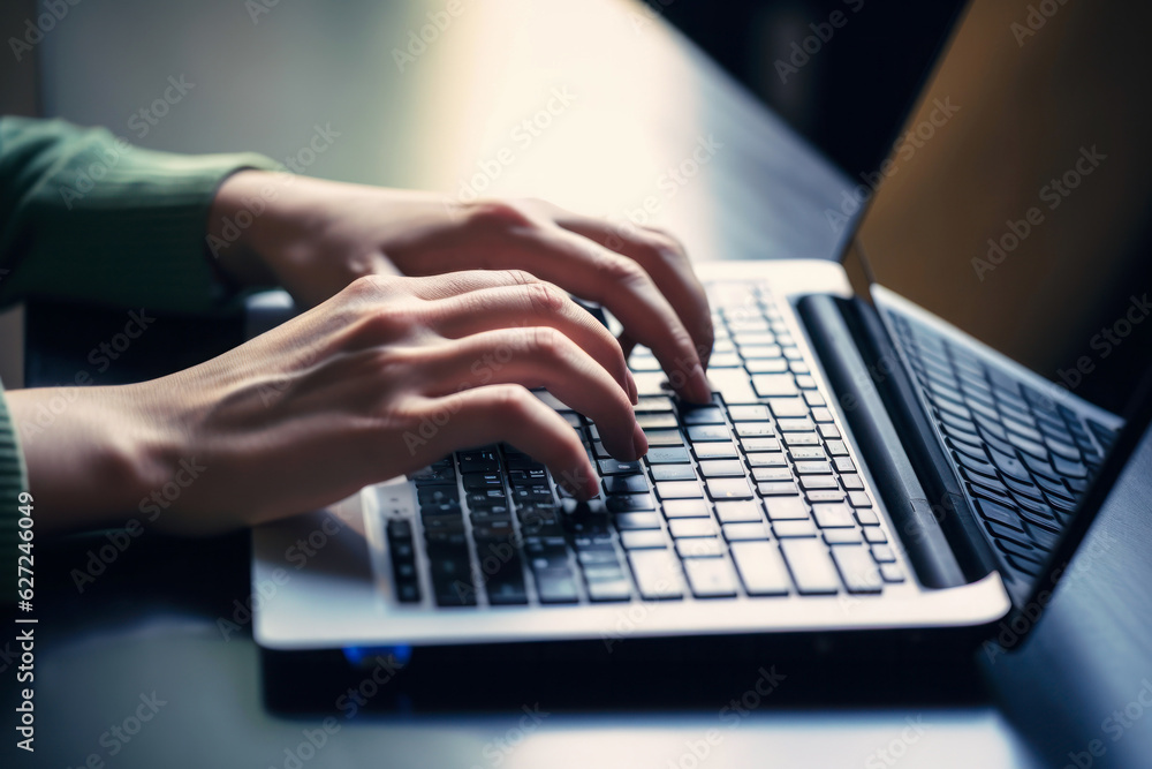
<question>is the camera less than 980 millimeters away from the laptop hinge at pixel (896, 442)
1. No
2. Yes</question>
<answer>2. Yes</answer>
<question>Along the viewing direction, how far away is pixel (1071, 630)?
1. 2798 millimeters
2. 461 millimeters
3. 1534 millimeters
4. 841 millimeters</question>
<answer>2. 461 millimeters</answer>
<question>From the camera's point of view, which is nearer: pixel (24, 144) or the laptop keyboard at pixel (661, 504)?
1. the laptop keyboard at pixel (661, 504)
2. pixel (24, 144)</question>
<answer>1. the laptop keyboard at pixel (661, 504)</answer>
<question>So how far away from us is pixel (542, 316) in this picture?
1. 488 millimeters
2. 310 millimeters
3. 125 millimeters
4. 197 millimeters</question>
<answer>1. 488 millimeters</answer>
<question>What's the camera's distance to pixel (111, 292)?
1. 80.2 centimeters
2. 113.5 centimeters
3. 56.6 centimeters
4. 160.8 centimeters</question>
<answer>3. 56.6 centimeters</answer>
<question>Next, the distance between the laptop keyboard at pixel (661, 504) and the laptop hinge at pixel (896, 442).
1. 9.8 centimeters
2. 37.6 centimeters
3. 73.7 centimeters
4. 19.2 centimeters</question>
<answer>1. 9.8 centimeters</answer>
